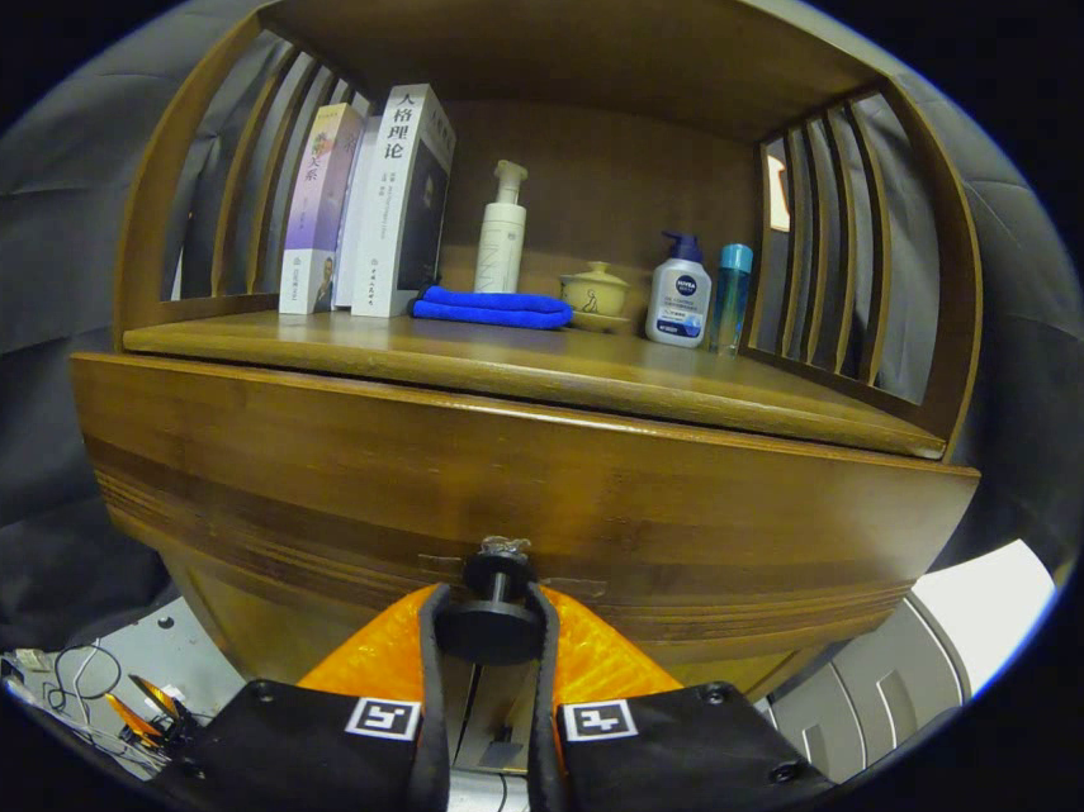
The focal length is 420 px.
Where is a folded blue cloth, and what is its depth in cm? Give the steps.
Position in the image: (490, 308)
Edge pixels: (414, 301), (572, 315)
Span in the image = sqrt((572 - 414)^2 + (315 - 301)^2) = 159 px
Actual span: about 13.8 cm
Depth = focal length * actual span / span in the image = 420 * 13.8 / 159 = 36.5 cm
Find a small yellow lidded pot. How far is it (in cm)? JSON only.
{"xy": [596, 293], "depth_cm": 38.8}
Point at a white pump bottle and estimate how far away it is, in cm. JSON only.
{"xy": [502, 234], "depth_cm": 38.3}
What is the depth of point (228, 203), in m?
0.249
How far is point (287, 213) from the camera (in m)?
0.309
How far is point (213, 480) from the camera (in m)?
0.157
